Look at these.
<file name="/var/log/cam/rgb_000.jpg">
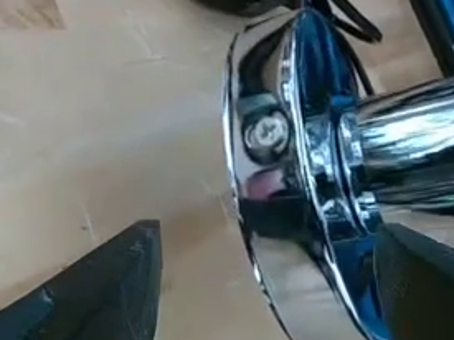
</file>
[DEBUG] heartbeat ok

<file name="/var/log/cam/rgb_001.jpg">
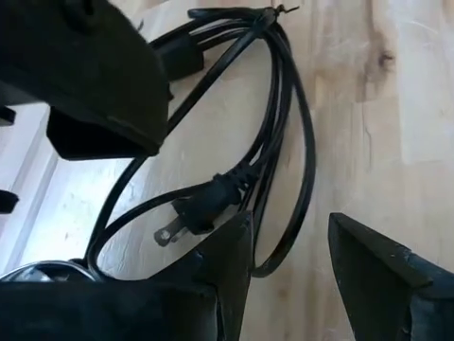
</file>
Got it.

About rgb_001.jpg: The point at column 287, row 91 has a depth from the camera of sixteen centimetres.
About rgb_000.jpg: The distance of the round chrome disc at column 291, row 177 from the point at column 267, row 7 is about nineteen centimetres.
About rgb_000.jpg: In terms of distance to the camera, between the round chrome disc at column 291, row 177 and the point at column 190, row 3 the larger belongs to the point at column 190, row 3.
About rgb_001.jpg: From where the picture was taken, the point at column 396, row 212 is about eleven centimetres away.
